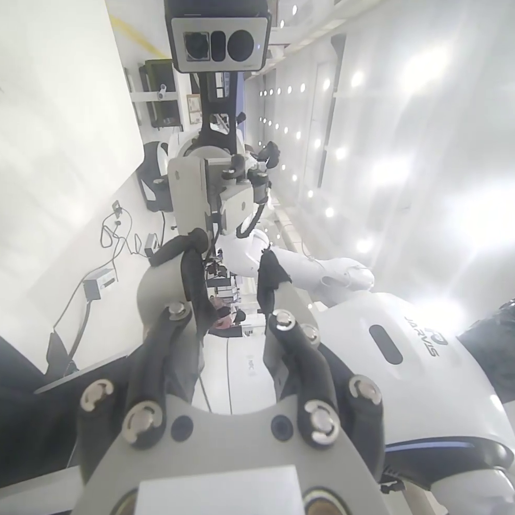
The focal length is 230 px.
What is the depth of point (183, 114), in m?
1.907
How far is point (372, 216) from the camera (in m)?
4.641
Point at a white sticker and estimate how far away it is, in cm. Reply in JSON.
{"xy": [217, 503], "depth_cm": 4.7}
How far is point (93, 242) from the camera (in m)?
1.526
